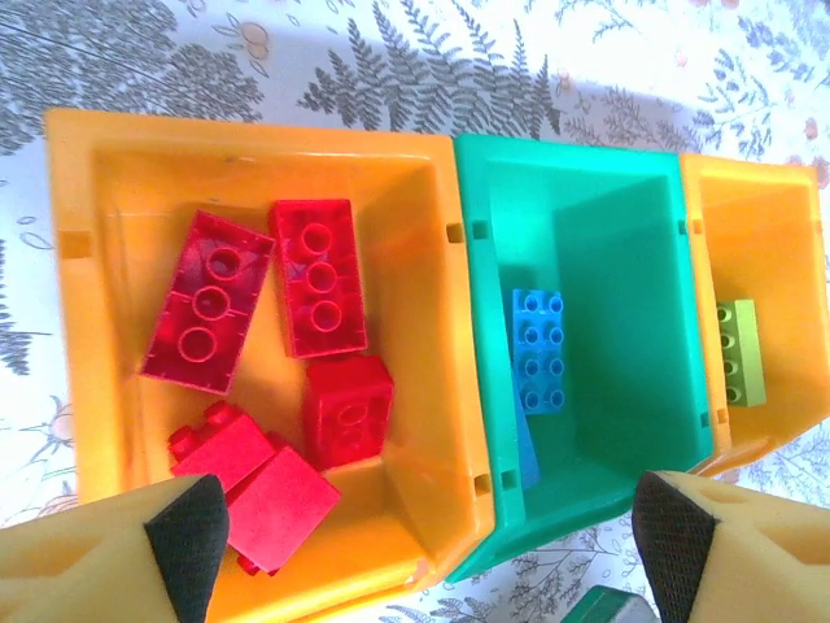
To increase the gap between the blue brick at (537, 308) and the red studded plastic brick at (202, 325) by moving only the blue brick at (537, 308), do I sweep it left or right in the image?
right
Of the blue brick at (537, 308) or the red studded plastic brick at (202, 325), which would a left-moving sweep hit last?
the red studded plastic brick
